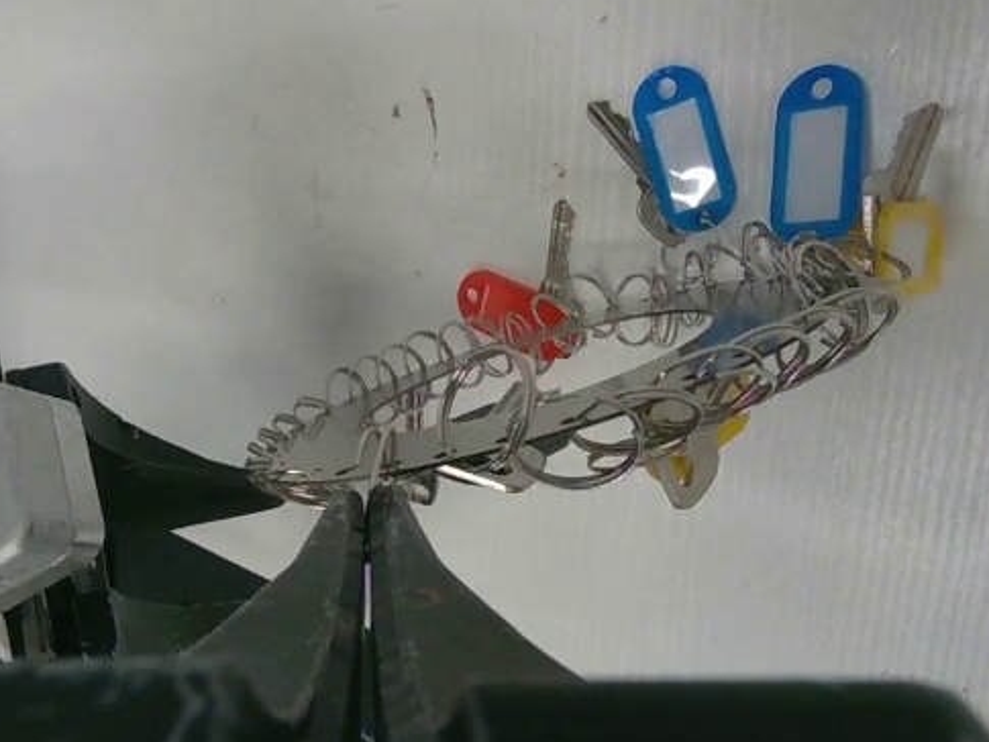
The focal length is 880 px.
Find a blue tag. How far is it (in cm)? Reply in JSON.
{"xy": [678, 127], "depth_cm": 25.8}
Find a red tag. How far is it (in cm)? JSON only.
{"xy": [498, 300], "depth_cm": 31.3}
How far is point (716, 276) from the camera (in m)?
0.260
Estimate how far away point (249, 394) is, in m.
0.425
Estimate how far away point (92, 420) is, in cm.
26.7
